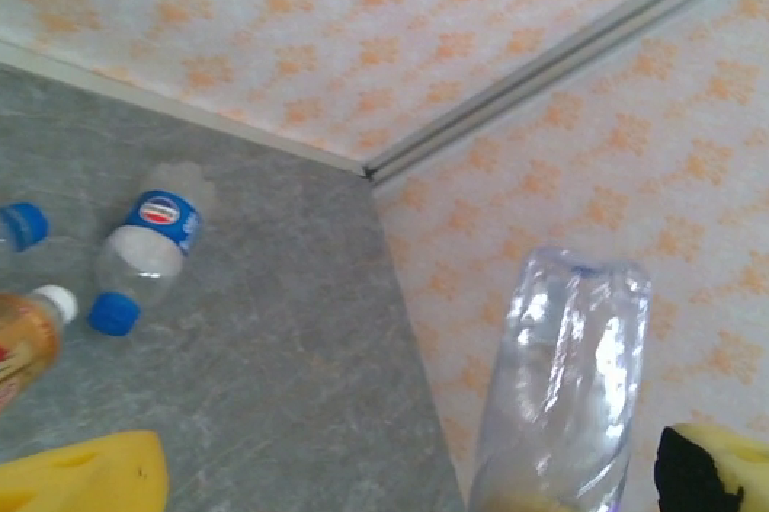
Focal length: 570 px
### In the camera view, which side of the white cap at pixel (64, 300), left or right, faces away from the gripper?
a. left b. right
a

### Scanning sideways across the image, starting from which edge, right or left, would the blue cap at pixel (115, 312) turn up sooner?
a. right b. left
b

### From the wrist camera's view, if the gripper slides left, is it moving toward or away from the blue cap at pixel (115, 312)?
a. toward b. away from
a

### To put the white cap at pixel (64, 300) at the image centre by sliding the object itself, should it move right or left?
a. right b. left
a

